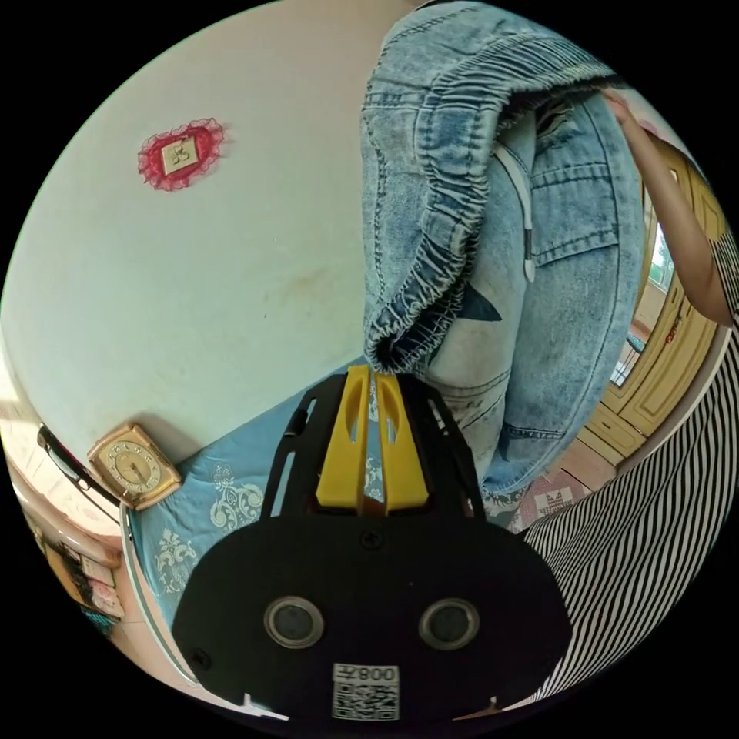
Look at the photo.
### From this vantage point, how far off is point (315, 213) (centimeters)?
80.5cm

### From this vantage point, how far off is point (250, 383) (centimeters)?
103.8cm

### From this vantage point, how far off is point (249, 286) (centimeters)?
80.8cm

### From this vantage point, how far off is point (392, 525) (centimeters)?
5.1cm

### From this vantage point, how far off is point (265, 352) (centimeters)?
101.9cm

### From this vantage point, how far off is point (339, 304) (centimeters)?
117.8cm

